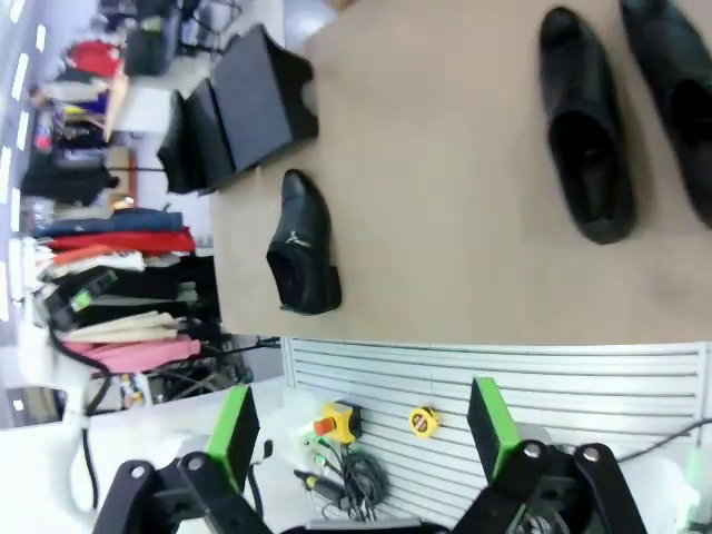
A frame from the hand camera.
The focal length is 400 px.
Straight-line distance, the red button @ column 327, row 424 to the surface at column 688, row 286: 75.8 cm.
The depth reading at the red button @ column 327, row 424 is 86.6 cm.
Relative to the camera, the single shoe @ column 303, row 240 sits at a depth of 66.2 cm.
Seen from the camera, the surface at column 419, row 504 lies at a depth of 78.0 cm.
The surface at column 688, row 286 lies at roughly 30.8 cm from the camera.
